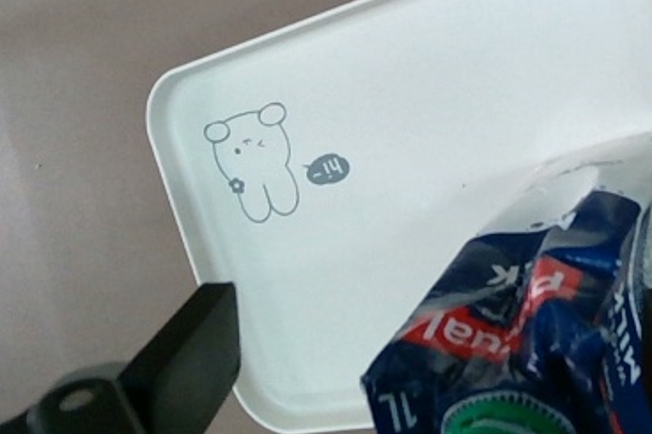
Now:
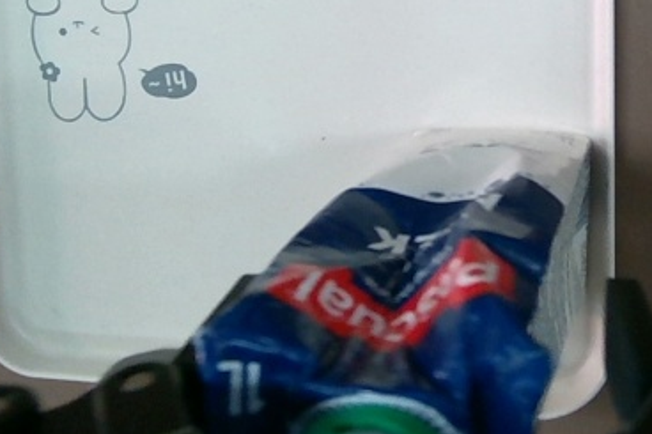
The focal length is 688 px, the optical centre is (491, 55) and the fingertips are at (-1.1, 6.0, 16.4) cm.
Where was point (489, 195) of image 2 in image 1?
[568, 216]
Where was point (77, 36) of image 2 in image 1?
[248, 151]
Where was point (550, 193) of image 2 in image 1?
[624, 198]
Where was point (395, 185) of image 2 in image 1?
[505, 226]
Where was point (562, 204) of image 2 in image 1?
[639, 203]
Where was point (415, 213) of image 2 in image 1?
[522, 245]
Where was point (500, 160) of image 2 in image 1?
[583, 180]
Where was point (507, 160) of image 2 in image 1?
[589, 178]
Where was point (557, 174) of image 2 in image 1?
[637, 176]
